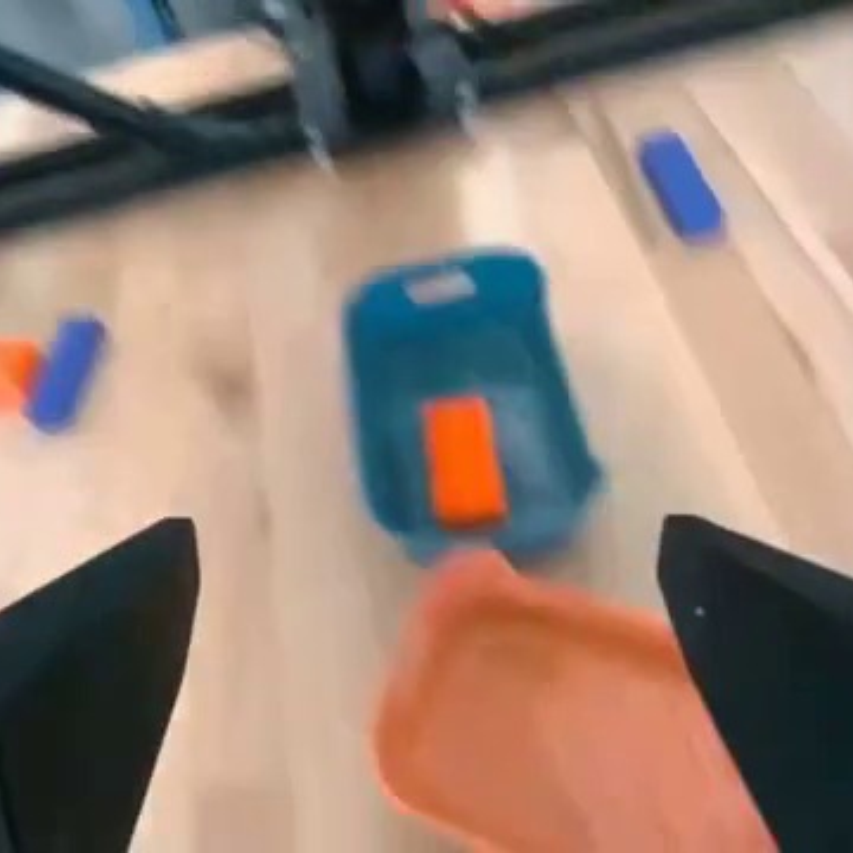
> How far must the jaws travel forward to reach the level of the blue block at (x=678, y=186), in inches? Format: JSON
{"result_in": 14.6}
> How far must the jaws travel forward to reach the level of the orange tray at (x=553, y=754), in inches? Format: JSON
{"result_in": 5.8}
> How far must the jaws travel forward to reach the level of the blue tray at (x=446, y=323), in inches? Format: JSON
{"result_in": 12.3}
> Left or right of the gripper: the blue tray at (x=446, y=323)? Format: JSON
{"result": "right"}
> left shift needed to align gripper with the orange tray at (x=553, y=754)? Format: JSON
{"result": false}
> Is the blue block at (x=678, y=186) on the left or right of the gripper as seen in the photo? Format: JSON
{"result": "right"}
